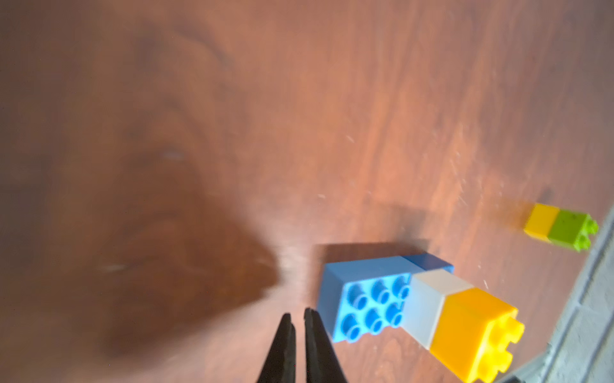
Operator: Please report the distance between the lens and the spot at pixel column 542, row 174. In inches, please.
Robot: 8.5 inches
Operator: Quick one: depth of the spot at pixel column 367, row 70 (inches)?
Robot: 3.9 inches
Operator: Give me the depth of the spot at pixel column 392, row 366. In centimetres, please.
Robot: 17.4 centimetres
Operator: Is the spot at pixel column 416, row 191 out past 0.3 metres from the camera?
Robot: no
